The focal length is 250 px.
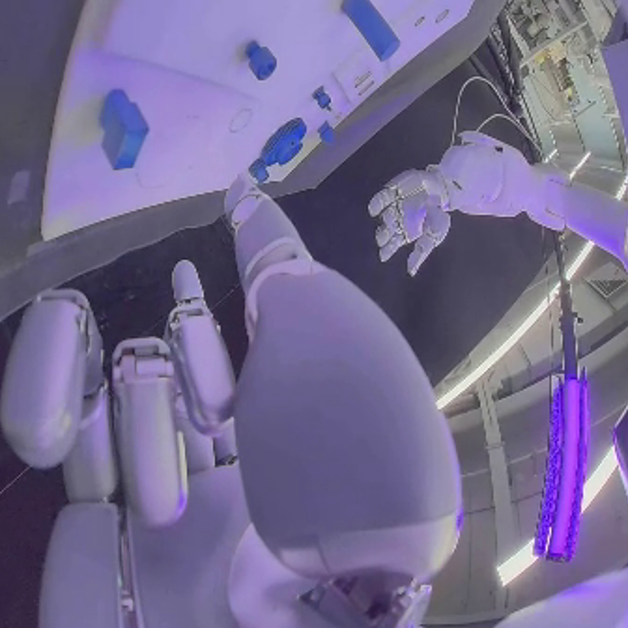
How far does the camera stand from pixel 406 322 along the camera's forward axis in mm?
1217

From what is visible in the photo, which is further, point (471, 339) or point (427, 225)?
point (471, 339)

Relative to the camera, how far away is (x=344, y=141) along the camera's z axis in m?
0.519

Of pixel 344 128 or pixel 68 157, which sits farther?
pixel 344 128

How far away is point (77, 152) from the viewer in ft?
0.229

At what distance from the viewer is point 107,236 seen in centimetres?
16.2

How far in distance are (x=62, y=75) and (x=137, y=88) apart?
0.115 ft

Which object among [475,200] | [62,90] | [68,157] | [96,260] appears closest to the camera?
[62,90]

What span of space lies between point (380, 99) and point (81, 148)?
47.0cm

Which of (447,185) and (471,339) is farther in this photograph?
(471,339)

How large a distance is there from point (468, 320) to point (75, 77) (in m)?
1.503

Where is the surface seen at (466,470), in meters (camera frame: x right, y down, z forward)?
(1.697, 1.297, 2.326)

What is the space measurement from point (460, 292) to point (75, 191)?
141.3cm

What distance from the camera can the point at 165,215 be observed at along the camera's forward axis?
8.81 inches

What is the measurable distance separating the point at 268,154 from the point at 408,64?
26.8cm

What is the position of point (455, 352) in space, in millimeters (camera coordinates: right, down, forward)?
(774, 162, 1288)

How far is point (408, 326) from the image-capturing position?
122.3cm

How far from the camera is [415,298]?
1.187 m

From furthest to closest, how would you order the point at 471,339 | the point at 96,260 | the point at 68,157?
the point at 471,339
the point at 96,260
the point at 68,157

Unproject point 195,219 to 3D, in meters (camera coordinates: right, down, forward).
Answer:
(-0.152, -0.101, 0.296)

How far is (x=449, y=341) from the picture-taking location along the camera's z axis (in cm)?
126.5

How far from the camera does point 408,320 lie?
47.80 inches

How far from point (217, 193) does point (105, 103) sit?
21.7cm
